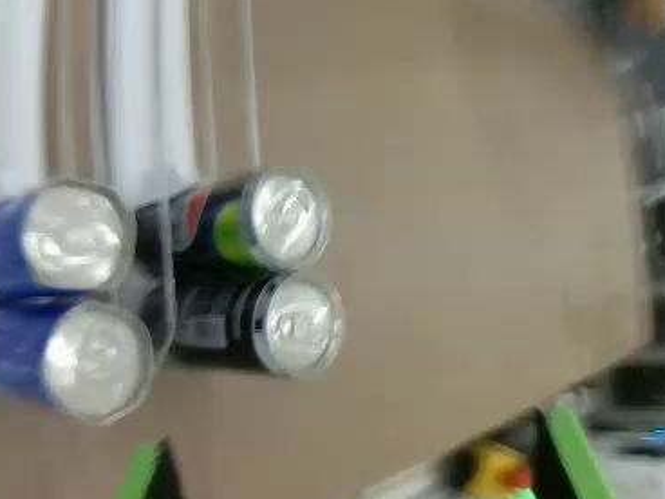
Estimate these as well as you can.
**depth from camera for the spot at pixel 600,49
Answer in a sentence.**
The spot at pixel 600,49 lies at roughly 107.8 cm from the camera.

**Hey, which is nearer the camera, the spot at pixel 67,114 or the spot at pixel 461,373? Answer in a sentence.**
Between the spot at pixel 67,114 and the spot at pixel 461,373, the one closer to the camera is the spot at pixel 67,114.

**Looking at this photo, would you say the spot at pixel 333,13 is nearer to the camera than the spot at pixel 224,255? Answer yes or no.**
No.

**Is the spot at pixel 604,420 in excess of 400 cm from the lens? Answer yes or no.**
No.

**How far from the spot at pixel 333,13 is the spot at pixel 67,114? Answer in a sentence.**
The vector from the spot at pixel 67,114 to the spot at pixel 333,13 has a length of 29.8 cm.

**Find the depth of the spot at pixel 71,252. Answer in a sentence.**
In this image, the depth of the spot at pixel 71,252 is roughly 26.3 cm.

